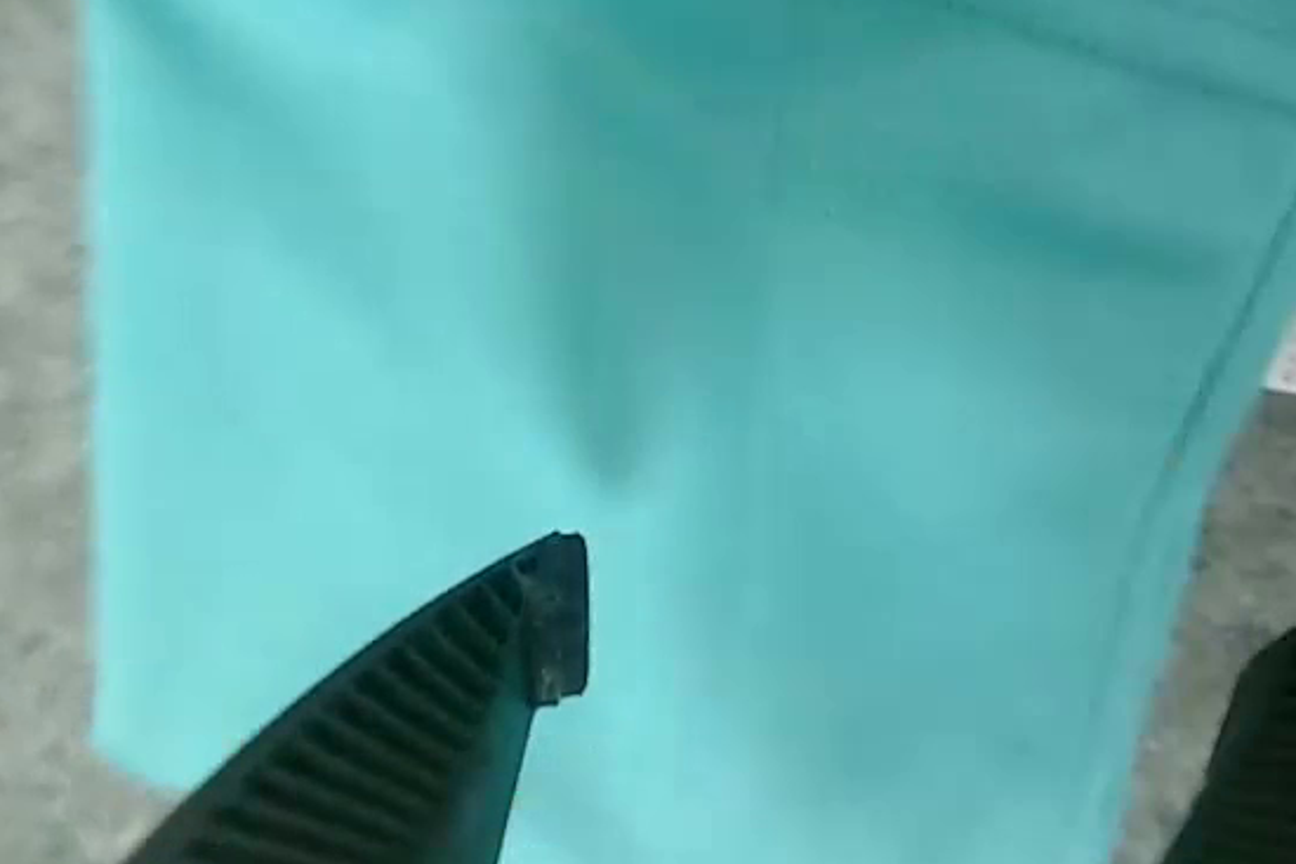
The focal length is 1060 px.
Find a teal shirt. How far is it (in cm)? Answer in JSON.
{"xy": [708, 255], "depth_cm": 14.1}
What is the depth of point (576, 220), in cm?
14.1
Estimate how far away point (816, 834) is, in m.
0.164
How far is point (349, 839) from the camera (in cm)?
8.4
